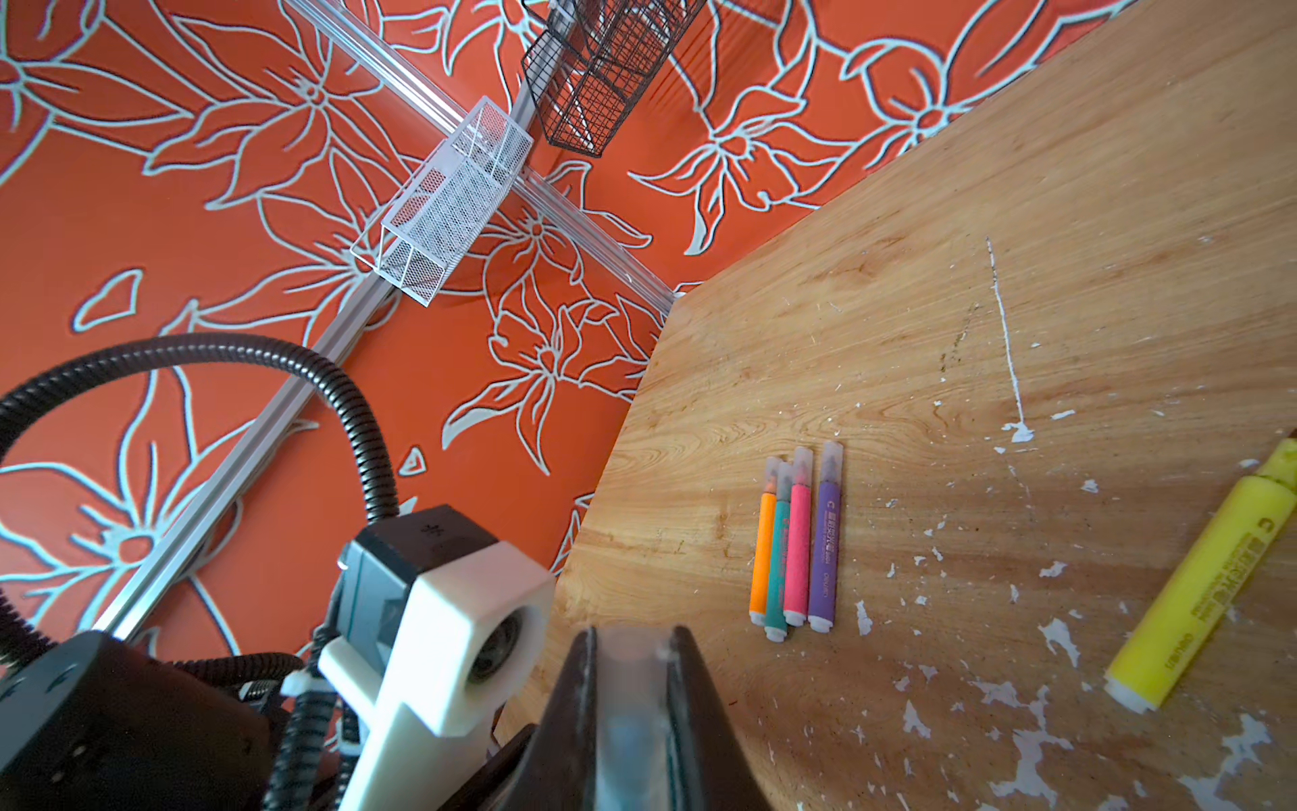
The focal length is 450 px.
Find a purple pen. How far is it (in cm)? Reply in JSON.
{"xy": [831, 460], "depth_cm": 36.1}
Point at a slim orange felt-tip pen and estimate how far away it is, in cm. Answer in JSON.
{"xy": [772, 463], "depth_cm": 41.3}
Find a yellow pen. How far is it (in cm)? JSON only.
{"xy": [1155, 668], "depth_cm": 17.5}
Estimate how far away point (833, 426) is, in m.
0.390
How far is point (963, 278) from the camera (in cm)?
35.9
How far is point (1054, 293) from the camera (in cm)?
29.4
